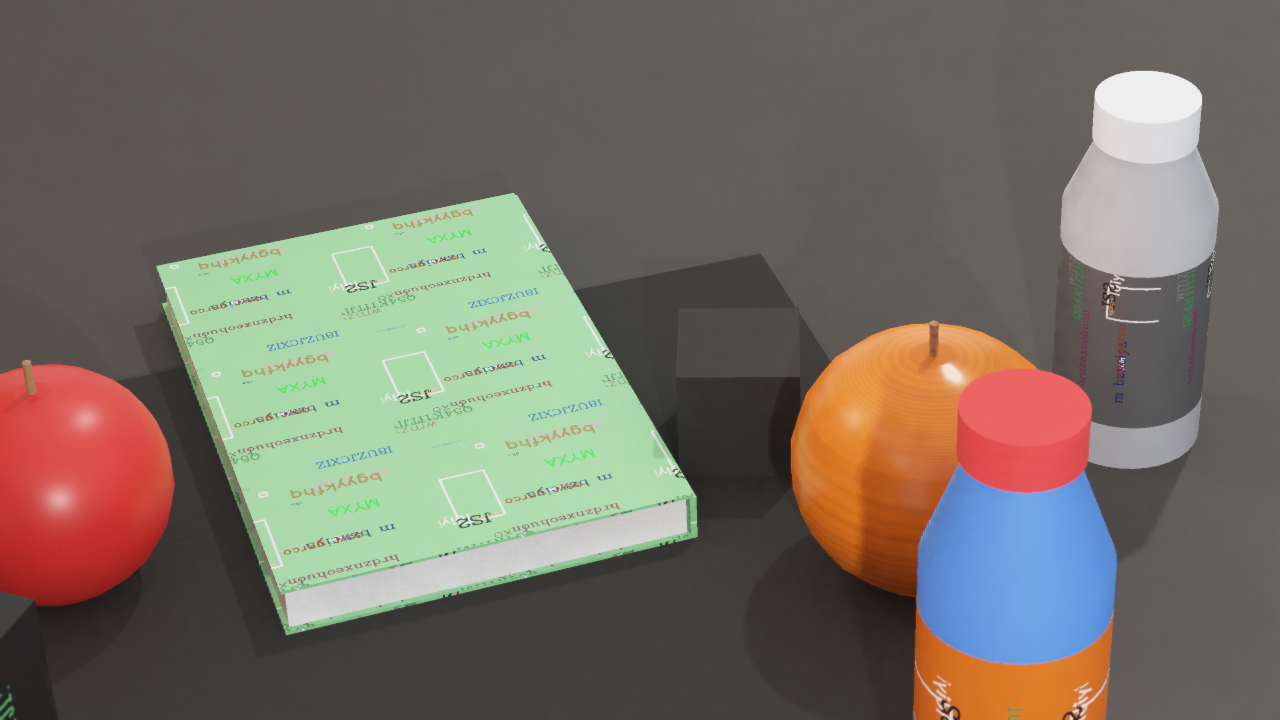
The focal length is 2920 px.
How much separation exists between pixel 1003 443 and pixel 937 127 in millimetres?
407

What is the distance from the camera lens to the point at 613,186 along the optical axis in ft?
3.33

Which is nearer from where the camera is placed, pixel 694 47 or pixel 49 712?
pixel 49 712

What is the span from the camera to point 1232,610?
0.82 meters

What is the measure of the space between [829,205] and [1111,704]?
10.48 inches

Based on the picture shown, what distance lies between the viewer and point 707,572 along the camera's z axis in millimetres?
835

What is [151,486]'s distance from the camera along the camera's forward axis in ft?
2.66

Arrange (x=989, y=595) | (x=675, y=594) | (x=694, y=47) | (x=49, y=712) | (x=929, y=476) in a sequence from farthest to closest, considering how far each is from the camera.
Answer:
(x=694, y=47)
(x=675, y=594)
(x=929, y=476)
(x=989, y=595)
(x=49, y=712)

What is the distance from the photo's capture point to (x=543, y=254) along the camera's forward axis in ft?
3.11

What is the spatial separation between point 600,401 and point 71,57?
1.083ft

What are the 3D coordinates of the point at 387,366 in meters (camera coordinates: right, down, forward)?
(-0.078, 0.002, 0.898)

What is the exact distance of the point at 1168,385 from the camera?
85.7 centimetres

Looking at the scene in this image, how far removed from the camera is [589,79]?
3.538 ft

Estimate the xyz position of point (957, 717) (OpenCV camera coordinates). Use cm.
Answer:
(7.5, 8.4, 68.8)

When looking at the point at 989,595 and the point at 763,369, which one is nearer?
the point at 989,595

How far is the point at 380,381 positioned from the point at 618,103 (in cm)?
21.1

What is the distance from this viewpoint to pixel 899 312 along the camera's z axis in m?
0.94
